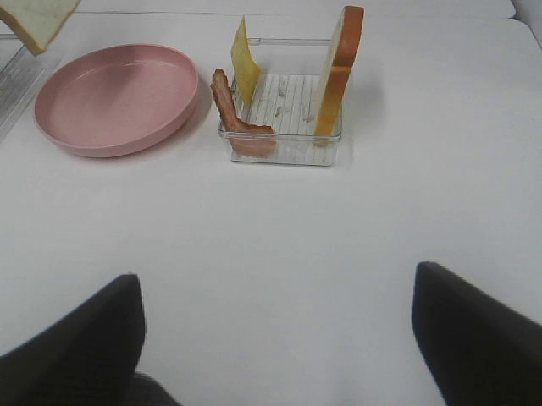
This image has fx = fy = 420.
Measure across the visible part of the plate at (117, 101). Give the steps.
Physical size ~ 19.9 cm
Edge pixels: (34, 117), (197, 85)
Apparent size = sqrt((197 - 34)**2 + (117 - 85)**2) = 166 px
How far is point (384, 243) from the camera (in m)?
0.409
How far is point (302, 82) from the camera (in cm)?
58.0
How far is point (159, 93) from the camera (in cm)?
57.0
